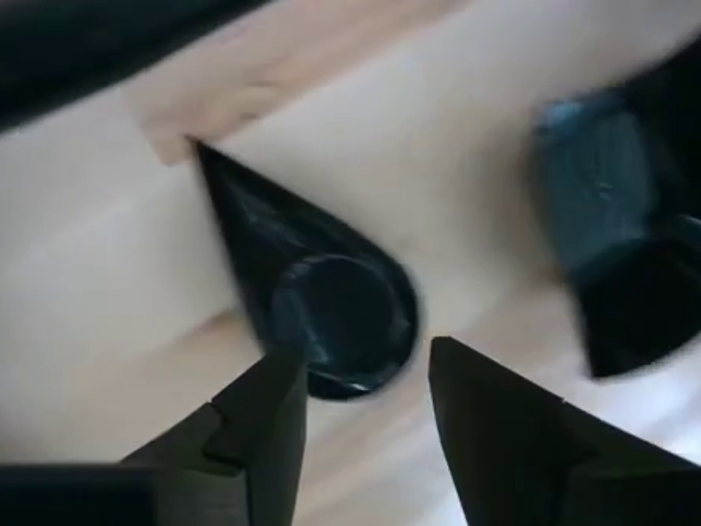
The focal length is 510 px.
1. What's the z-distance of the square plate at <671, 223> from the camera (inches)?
6.7
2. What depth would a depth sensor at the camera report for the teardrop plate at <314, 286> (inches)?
5.9
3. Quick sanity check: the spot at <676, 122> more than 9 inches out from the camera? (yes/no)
No
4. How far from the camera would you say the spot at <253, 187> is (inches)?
5.6
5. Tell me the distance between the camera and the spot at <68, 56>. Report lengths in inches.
5.0
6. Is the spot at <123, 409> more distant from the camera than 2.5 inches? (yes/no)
Yes
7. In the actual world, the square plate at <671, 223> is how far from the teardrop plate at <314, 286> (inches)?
4.7
